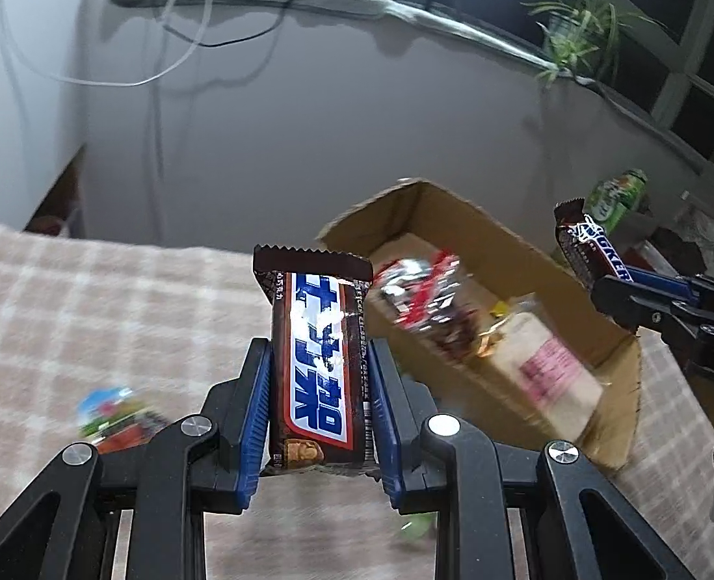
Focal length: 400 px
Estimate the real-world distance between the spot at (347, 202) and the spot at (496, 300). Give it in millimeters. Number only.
450
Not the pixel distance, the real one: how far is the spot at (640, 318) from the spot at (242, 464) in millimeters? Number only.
190
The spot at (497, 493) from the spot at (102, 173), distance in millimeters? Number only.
766
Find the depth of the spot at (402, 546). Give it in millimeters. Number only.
194
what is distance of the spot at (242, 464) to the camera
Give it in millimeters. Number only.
73
